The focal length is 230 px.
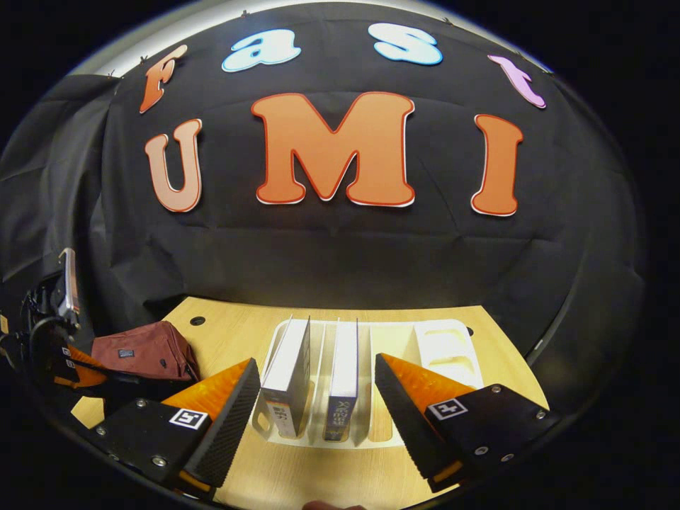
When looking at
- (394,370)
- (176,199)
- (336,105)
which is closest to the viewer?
(394,370)

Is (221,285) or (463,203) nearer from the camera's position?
(463,203)

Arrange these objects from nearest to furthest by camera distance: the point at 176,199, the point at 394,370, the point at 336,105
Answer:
the point at 394,370 < the point at 336,105 < the point at 176,199

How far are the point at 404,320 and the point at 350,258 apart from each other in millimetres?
307

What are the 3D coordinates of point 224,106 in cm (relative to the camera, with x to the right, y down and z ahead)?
(-27.2, -43.8, 40.7)

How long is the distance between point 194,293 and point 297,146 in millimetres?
690

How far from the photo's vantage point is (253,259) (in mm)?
624

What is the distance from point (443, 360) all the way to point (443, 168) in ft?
1.467

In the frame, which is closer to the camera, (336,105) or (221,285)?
(336,105)

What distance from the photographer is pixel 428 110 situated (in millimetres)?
390

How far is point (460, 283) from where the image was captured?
25.17 inches

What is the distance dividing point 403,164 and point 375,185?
8.5 centimetres

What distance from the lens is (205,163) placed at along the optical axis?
48.3cm

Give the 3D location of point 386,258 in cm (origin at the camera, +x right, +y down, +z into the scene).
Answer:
(12.3, 0.9, 59.5)

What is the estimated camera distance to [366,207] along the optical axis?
1.702ft

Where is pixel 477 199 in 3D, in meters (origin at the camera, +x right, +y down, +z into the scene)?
(0.347, -0.156, 0.480)

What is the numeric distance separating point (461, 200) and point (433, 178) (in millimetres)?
96

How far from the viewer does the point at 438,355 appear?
1.072ft

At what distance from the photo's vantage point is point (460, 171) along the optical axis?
0.453 meters

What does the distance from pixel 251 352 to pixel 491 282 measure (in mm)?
778

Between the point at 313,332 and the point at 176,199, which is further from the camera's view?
the point at 176,199

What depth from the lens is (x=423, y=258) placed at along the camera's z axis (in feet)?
1.936

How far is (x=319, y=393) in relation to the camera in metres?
0.402
